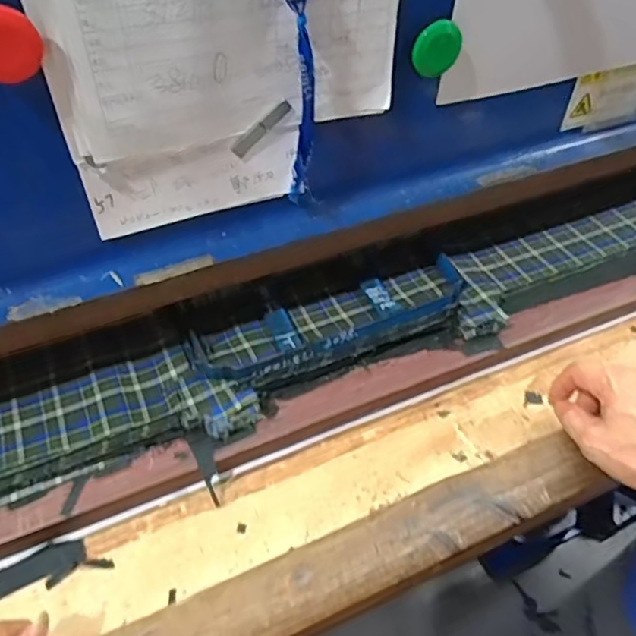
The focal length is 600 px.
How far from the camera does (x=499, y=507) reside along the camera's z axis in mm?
440

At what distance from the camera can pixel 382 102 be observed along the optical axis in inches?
17.45

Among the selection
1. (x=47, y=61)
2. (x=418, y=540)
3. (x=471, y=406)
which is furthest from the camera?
(x=471, y=406)

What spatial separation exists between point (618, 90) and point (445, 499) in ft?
1.334

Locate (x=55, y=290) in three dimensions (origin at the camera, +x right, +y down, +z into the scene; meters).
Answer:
(-0.192, -0.020, 0.439)

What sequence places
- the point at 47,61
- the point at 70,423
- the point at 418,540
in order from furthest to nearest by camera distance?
the point at 70,423 → the point at 418,540 → the point at 47,61

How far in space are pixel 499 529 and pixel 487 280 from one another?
0.824ft

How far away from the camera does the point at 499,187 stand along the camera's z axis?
0.538 meters

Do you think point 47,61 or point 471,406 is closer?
point 47,61

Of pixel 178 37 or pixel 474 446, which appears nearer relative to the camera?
pixel 178 37

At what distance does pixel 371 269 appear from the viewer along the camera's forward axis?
2.015 feet

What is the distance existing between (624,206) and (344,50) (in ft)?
1.424

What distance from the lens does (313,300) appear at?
1.880 ft

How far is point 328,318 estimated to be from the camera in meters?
0.560

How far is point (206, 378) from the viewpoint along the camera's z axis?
50.1 cm

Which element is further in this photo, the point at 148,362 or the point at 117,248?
the point at 148,362

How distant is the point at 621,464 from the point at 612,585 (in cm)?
116.4

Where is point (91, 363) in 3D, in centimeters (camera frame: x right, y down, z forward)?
(-19.4, 3.9, 51.5)

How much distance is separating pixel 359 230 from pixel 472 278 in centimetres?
14.8

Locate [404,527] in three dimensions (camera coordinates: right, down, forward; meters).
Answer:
(0.062, 0.150, 0.430)

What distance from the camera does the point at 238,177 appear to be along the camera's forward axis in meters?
0.448

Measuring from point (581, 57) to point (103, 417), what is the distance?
0.504m

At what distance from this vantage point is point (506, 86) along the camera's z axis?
50.0cm
